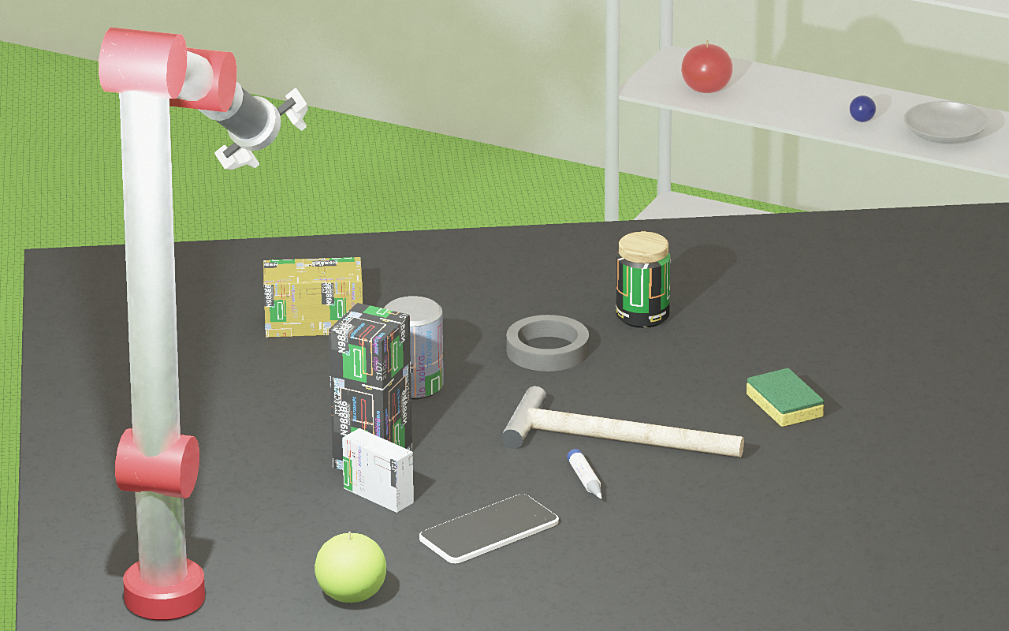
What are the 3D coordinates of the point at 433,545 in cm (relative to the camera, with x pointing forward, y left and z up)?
(481.5, 8.2, -26.7)

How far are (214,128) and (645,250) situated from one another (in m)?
2.78

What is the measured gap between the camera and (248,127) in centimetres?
485.0

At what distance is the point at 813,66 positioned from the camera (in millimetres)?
7446

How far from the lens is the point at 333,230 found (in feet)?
24.71

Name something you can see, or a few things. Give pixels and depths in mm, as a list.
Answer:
- phone [488, 528]: 4846 mm

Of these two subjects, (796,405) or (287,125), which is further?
(287,125)

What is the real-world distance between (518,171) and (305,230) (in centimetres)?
45.4

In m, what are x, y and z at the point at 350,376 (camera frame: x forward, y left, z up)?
(4.912, 0.183, -0.072)

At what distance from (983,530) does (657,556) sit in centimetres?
38.7

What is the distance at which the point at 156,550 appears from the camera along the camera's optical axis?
466.5cm

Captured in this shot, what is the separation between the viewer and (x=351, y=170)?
25.408ft

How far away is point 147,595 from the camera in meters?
4.68

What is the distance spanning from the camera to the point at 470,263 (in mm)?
5449

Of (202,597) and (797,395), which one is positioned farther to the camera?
(797,395)

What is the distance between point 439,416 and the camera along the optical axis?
509.5cm

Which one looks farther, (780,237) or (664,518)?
(780,237)

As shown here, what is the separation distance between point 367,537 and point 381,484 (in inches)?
7.34
